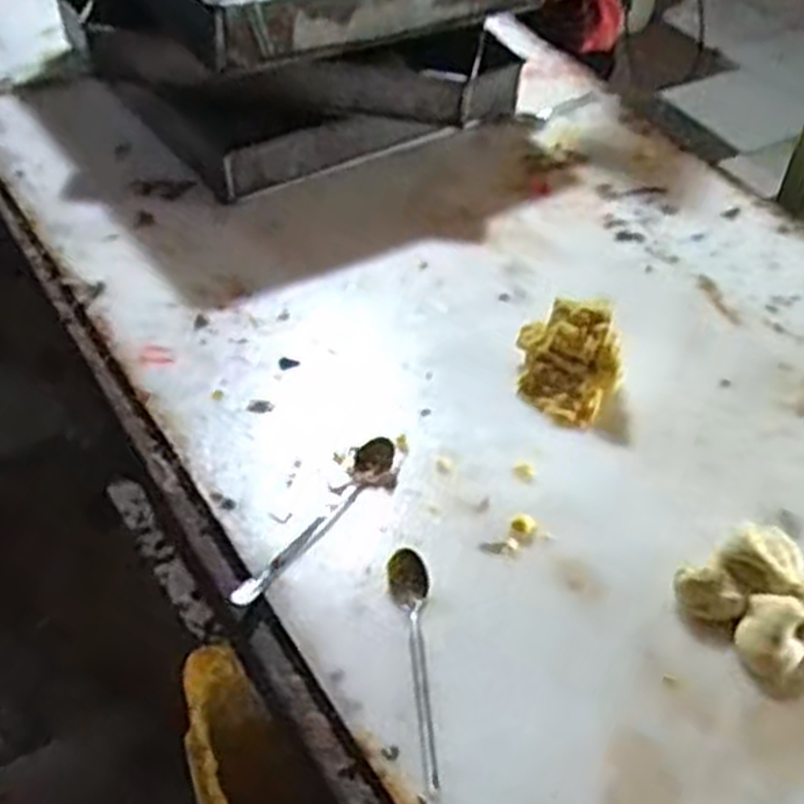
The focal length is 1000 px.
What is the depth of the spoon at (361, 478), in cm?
77.2
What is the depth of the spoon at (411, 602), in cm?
69.4
